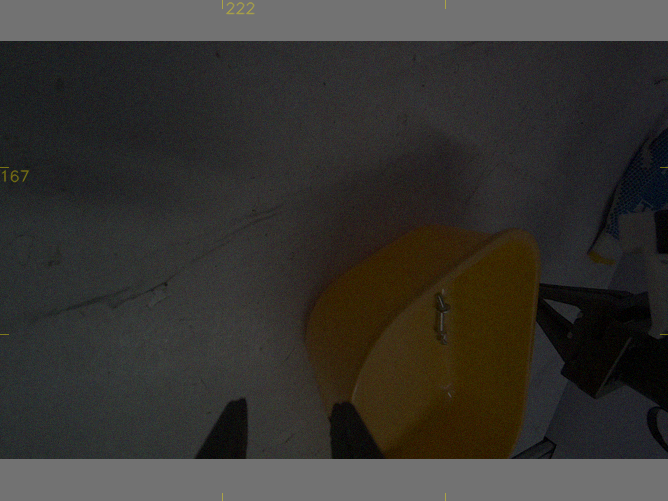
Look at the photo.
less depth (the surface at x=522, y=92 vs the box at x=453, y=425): the surface at x=522, y=92
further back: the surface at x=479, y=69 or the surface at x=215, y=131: the surface at x=479, y=69
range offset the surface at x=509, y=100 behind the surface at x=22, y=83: 17cm
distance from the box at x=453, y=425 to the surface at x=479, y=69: 30cm
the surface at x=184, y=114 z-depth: 12cm
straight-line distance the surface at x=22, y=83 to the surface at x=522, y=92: 32cm
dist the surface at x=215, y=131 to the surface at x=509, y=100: 24cm
